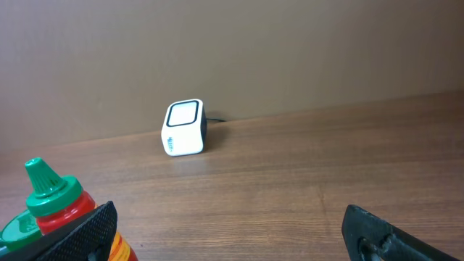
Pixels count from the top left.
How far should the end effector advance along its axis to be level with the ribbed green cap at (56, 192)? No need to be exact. 0.08 metres.
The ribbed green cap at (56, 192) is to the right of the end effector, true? Nope.
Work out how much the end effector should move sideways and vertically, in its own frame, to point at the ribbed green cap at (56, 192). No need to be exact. Left: 0.14 metres and down: 0.05 metres.
